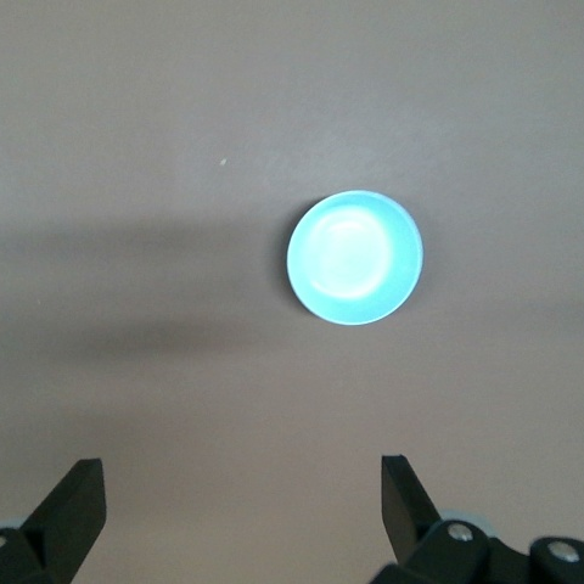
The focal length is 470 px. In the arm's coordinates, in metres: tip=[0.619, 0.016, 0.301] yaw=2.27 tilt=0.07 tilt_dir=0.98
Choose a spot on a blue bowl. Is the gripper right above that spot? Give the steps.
Blue bowl: at (357, 243)
Where the gripper would land: (254, 298)
Error right in the picture ≈ 0.098 m
Error up in the picture ≈ 0.052 m
Picture right, in the arm's axes = (cos(yaw), sin(yaw)) = (cos(2.27), sin(2.27)) = (-0.644, 0.765)
Picture up, in the arm's axes = (-sin(yaw), cos(yaw)) = (-0.765, -0.644)
Move = error right × picture right + error up × picture up = 0.098 × (-0.644, 0.765) + 0.052 × (-0.765, -0.644) = (-0.103, 0.041) m
Target = tip + move = (0.619, 0.016) + (-0.103, 0.041) = (0.516, 0.057) m
Distance to move = √((-0.103)² + 0.041²) = 0.111 m
Lined up (within 0.02 m)? 0.111 ≥ 0.02, so no
